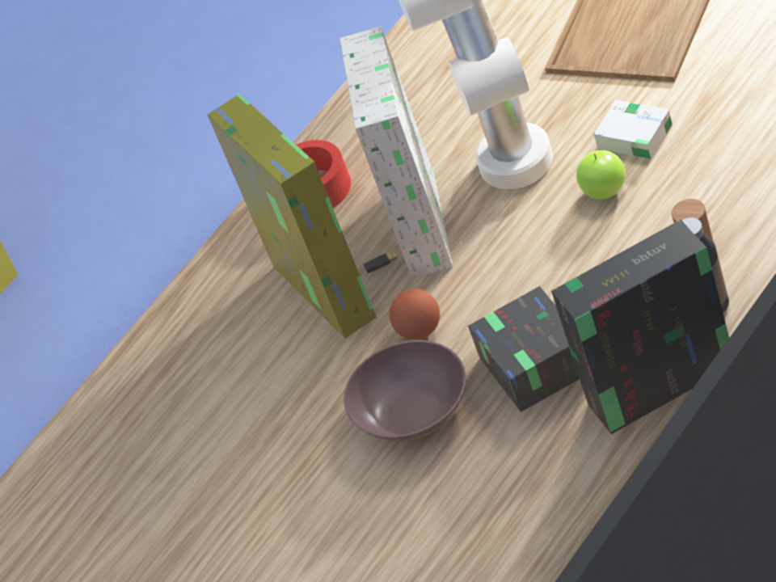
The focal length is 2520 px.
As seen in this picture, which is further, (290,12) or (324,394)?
(290,12)

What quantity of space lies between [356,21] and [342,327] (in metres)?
1.715

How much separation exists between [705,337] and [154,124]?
2038 mm

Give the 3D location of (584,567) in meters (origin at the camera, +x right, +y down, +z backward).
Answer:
(0.197, 0.277, -2.523)

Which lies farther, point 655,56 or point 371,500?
point 655,56

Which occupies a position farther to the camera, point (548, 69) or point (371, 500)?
point (548, 69)

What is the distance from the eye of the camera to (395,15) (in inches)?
193.54

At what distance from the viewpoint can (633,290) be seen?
296.5cm

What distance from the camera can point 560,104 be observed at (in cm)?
353.5

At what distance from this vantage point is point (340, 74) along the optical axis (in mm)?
4839

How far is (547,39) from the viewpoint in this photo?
3637mm

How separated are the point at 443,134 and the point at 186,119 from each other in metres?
1.399

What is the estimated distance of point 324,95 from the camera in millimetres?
4809

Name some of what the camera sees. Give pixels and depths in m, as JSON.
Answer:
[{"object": "ball", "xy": [414, 314], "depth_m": 3.251}]

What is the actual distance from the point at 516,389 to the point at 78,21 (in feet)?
7.521

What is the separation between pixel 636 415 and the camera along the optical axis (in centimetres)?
310.1

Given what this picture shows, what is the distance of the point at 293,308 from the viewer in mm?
3400

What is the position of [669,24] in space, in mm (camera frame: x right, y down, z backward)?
(401, -379, -3584)
